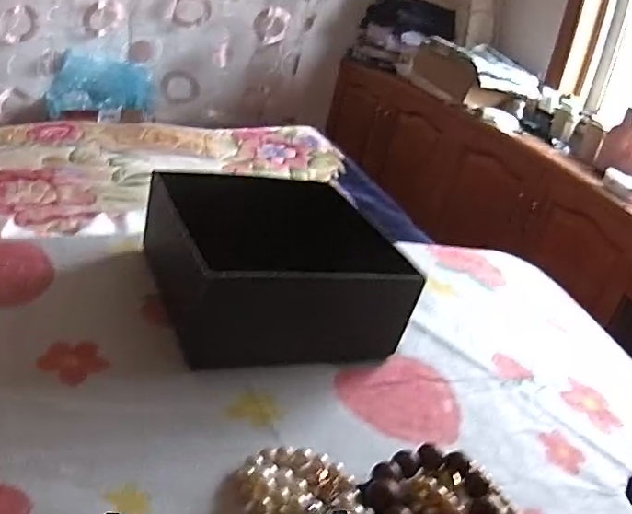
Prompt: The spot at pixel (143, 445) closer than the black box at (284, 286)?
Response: Yep.

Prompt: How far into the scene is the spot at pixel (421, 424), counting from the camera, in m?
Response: It's roughly 0.288 meters from the lens.

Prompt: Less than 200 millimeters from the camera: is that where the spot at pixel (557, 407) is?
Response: Nope.

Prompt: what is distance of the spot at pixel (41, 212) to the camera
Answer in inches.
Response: Looks like 37.7 inches.

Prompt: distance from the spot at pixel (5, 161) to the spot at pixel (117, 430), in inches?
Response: Approximately 43.9 inches.

